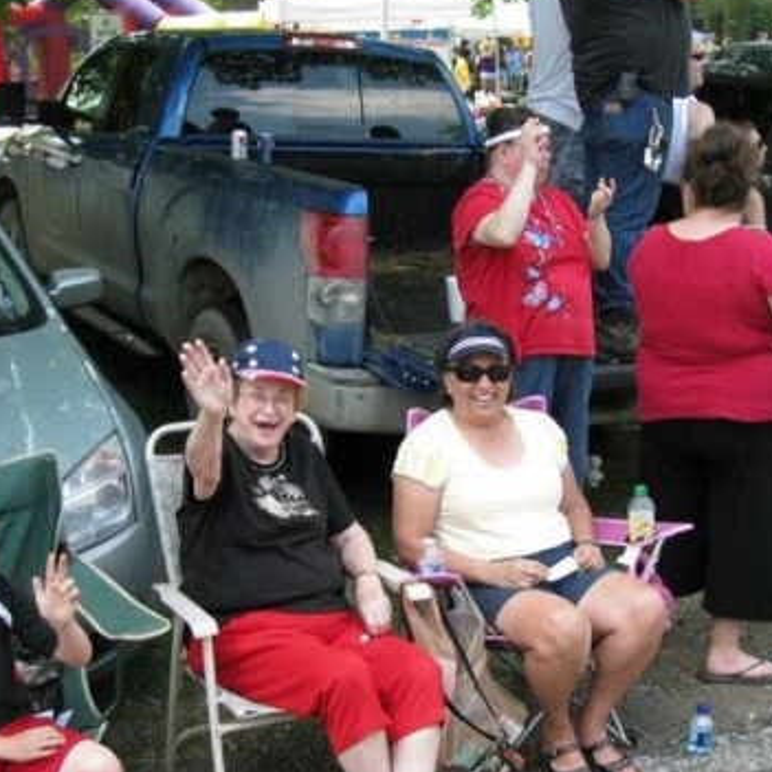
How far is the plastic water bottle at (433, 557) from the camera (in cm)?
384.2
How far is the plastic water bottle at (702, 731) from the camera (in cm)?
415.2
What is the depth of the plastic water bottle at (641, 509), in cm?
422.7
